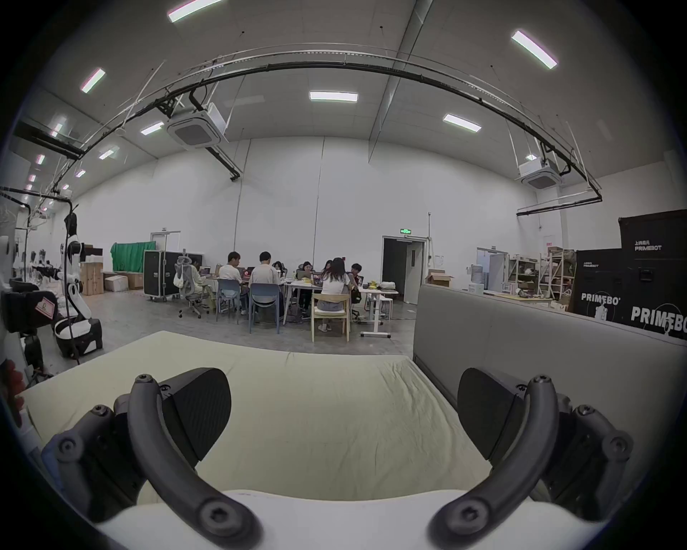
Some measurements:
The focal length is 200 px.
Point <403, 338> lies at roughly 322.3 centimetres from the camera.
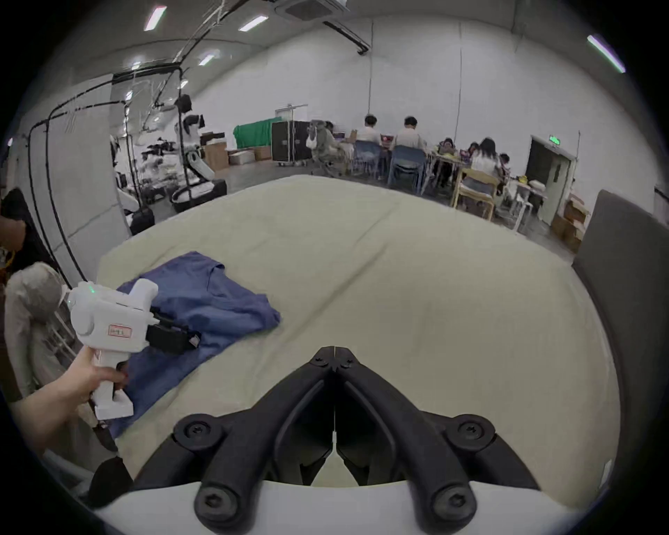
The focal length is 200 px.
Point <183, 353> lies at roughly 24.9 centimetres from the camera.
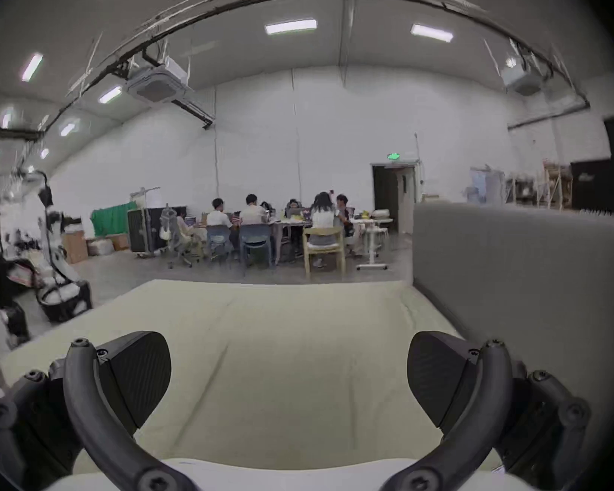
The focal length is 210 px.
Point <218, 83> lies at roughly 540.3 centimetres from the camera.
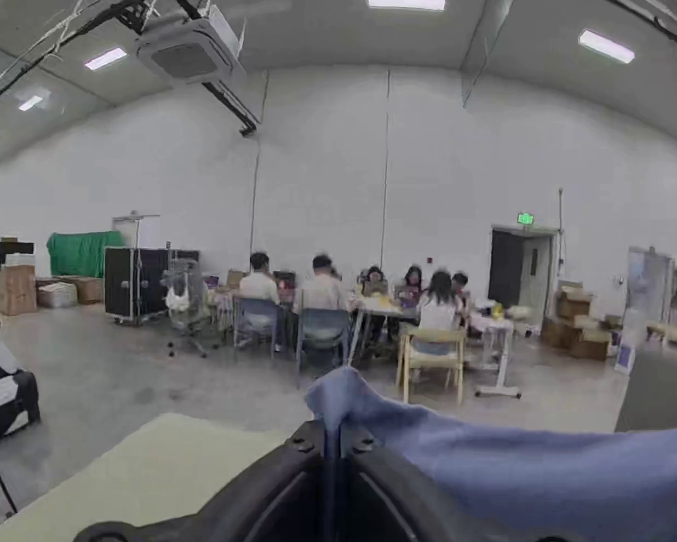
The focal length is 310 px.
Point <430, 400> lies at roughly 267.6 centimetres from the camera.
